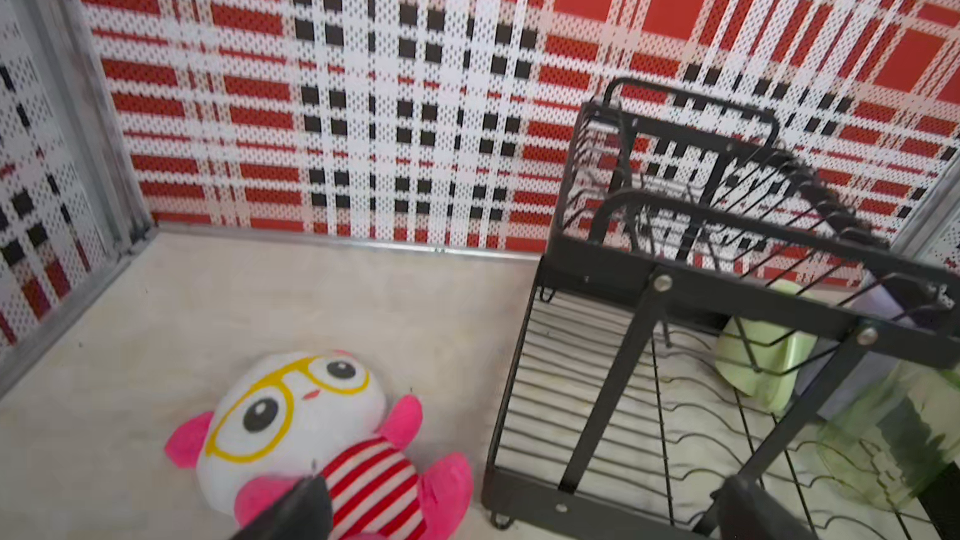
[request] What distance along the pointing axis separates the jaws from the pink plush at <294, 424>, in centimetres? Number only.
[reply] 13.8
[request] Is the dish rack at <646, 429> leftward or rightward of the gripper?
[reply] right
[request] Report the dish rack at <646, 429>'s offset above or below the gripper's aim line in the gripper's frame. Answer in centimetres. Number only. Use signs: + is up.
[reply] -24.0
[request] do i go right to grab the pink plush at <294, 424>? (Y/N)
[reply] N
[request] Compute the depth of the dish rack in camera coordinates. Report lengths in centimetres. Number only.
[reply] 41.7
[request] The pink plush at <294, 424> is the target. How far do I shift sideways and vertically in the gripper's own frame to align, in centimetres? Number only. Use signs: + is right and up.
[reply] (-14.7, -12.6)
